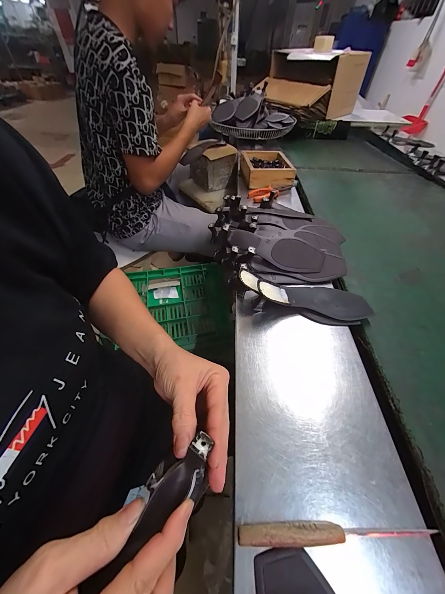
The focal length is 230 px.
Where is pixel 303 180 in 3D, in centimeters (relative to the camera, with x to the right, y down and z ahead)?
(31.6, -45.7, 87.0)

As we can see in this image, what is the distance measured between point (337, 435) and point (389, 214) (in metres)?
0.685

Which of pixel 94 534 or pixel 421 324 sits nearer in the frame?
pixel 94 534

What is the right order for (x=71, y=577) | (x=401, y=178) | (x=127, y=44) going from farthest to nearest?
(x=401, y=178), (x=127, y=44), (x=71, y=577)

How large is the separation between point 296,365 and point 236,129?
1071 mm

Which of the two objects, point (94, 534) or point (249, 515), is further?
point (249, 515)

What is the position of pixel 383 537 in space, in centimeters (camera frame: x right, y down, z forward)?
(16.1, 23.9, 23.2)

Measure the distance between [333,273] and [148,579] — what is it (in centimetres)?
47.8

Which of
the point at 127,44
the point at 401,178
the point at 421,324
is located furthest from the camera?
the point at 401,178

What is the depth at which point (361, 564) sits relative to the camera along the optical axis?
0.729 ft

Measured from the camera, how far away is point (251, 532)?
226 mm

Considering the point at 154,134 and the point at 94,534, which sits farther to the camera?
the point at 154,134

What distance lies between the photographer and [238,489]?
0.854ft

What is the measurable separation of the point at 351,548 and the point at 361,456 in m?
0.084

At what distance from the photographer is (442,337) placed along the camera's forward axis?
410 mm

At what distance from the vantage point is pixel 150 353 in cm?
28.8

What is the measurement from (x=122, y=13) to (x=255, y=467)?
108.5 cm

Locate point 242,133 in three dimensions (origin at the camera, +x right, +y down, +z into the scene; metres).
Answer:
(0.092, -0.739, 1.004)

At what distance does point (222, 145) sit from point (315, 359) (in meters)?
0.903

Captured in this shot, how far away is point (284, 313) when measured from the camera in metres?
0.414

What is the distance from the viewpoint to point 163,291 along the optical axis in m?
0.744

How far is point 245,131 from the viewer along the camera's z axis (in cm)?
99.4

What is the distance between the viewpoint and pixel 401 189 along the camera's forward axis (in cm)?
81.0
